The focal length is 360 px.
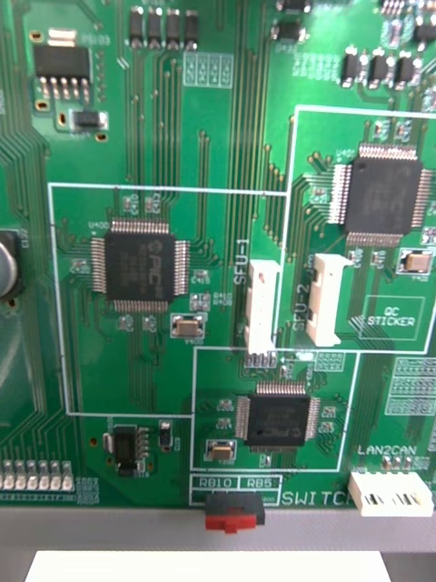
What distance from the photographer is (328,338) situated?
0.167 feet

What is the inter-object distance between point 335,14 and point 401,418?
2.40 inches

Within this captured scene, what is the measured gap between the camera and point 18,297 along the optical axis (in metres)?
0.053

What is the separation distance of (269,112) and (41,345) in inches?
1.85

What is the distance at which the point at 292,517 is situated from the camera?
6.6cm

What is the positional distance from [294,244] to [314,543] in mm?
58

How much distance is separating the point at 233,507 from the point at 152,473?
0.015 m

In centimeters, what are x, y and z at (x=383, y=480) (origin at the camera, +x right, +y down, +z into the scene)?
(3.0, 3.3, 6.3)

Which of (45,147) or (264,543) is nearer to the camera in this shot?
(45,147)

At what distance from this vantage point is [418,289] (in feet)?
0.177

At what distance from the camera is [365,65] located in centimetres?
4.5

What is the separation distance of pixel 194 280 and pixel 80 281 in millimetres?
17

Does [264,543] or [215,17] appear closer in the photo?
[215,17]

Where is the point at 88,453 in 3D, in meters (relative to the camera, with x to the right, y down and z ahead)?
(-0.021, 0.028, 0.060)

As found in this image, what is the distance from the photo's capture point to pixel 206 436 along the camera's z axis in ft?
0.197

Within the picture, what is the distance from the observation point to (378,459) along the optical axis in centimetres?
6.3

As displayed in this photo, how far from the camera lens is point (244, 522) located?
0.191ft

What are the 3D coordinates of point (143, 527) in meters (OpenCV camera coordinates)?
(-0.013, 0.044, 0.065)

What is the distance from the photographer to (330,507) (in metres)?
0.066

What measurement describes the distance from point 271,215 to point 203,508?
5.3 cm

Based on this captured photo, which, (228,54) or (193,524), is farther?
(193,524)
